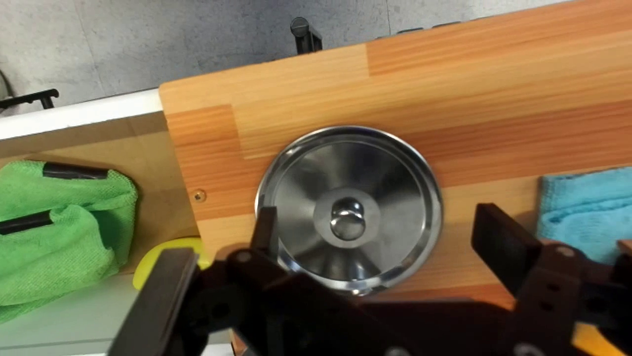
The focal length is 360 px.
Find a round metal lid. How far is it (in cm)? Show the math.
Location: (349, 187)
Endpoints: (268, 169), (434, 244)
Span in the image = √((434 - 268)² + (244 - 169)²) = 182 px
Actual span ≈ 9.7 cm
Distance = focal length × actual span / span in the image = 360 × 9.7 / 182 = 19.2 cm
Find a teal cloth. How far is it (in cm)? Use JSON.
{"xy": [584, 219], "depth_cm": 16.9}
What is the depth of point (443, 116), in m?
0.176
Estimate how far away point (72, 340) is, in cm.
26.4
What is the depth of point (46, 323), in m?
0.294
